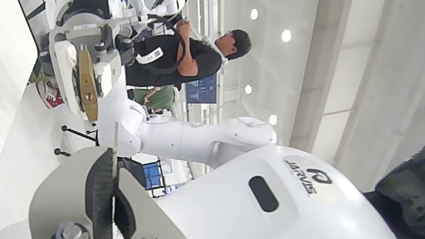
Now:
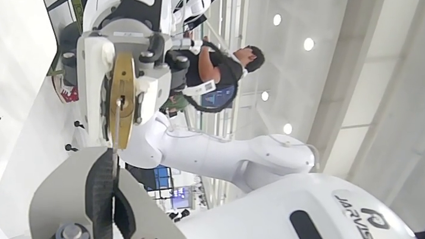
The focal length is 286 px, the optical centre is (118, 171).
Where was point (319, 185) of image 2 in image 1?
[273, 154]
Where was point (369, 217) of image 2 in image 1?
[314, 175]
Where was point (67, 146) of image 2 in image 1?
[56, 151]
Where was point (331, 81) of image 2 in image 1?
[310, 70]
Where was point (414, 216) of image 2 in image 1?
hidden
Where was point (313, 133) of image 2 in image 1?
[298, 122]
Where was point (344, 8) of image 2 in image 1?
out of view
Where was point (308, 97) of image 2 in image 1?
[289, 87]
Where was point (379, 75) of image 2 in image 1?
[356, 60]
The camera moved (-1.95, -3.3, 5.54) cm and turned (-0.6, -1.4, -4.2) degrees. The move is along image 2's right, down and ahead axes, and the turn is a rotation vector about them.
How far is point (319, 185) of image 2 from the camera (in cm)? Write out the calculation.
Match in image 1: (273, 154)
Lens distortion: too large to triangulate
Estimated depth: about 37.9 cm
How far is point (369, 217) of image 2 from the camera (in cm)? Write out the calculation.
Match in image 1: (314, 175)
Lens distortion: too large to triangulate
Estimated depth: about 32.8 cm
